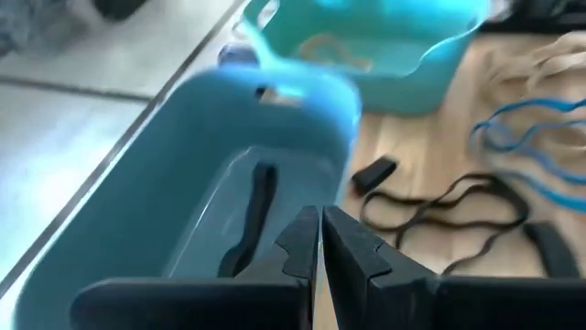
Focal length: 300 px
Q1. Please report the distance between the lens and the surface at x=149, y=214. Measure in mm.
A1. 282 mm

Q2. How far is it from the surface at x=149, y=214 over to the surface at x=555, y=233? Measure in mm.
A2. 368 mm

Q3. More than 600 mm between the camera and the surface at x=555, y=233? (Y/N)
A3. N

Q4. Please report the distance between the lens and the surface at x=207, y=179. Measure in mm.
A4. 351 mm

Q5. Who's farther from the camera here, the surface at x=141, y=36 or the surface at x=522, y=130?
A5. The surface at x=141, y=36

